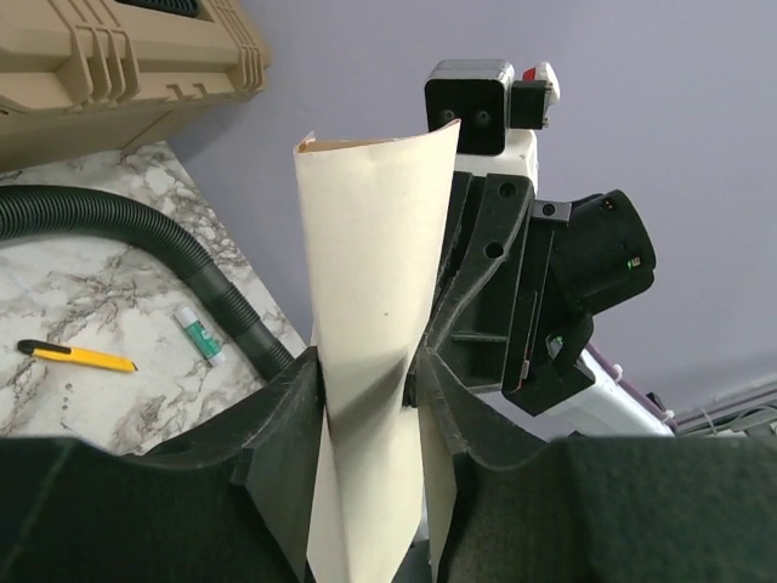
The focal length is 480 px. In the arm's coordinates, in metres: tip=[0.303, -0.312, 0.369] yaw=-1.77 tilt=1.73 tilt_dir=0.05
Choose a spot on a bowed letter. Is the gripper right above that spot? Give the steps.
Bowed letter: at (376, 279)
Where the gripper would land: (371, 357)
Gap right in the picture ≈ -0.025 m
Gap up in the picture ≈ -0.004 m
Picture right, in the arm's axes = (cos(yaw), sin(yaw)) = (cos(-1.77), sin(-1.77)) = (-0.198, -0.980)
Picture up, in the arm's axes = (-sin(yaw), cos(yaw)) = (0.980, -0.198)
Move = gap right × picture right + gap up × picture up = -0.025 × (-0.198, -0.980) + (-0.004) × (0.980, -0.198) = (0.001, 0.025) m
Goal = tip + move = (0.303, -0.312) + (0.001, 0.025) = (0.304, -0.287) m
Distance to move = √(0.001² + 0.025²) = 0.025 m
Lined up (within 0.02 m)? 0.025 ≥ 0.02, so no
